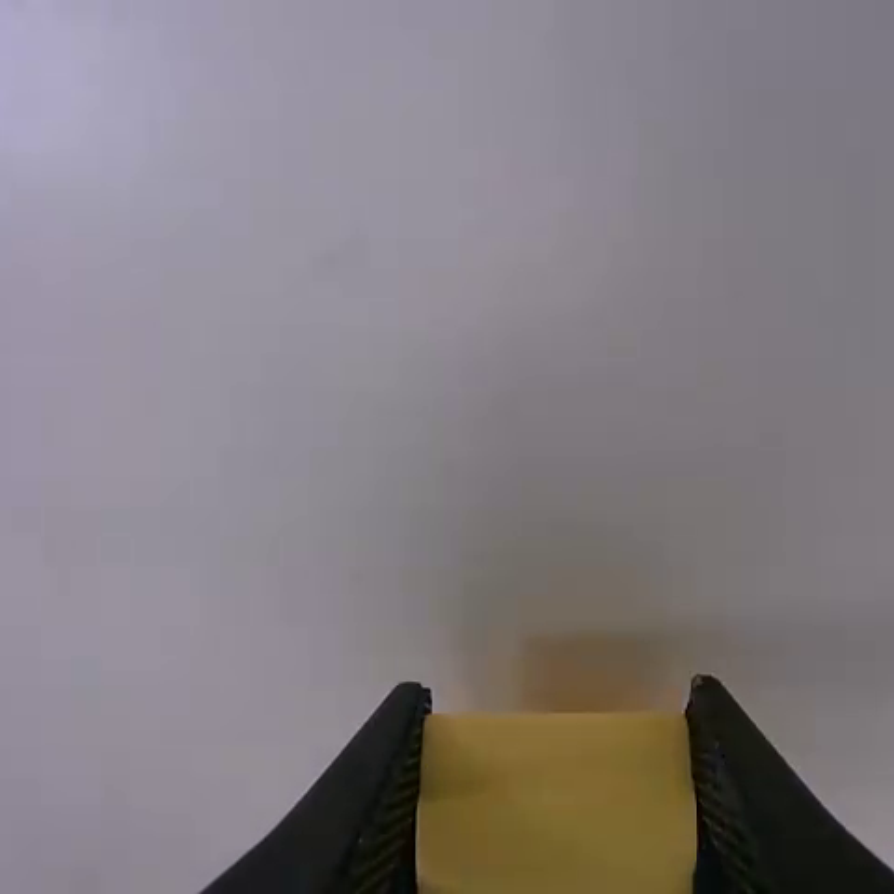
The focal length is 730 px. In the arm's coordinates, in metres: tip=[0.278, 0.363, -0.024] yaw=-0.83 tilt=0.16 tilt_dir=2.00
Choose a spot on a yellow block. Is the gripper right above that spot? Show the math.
Yellow block: at (555, 799)
Spot straight below the gripper: (555, 723)
Error right in the image ≈ 0.001 m
Error up in the image ≈ 0.000 m
Image right, in the arm's axes = (cos(yaw), sin(yaw)) = (cos(-0.83), sin(-0.83)) = (0.675, -0.738)
Image up, in the arm's axes = (-sin(yaw), cos(yaw)) = (0.738, 0.675)
Move = error right · image right + error up · image up = 0.001 · (0.675, -0.738) + 0.000 · (0.738, 0.675) = (0.001, -0.001) m
New position = tip + move = (0.278, 0.363) + (0.001, -0.001) = (0.279, 0.362) m
Length of the move = √(0.001² + (-0.001)²) = 0.001 m
Lined up (within 0.02 m)? 0.001 < 0.02, so yes
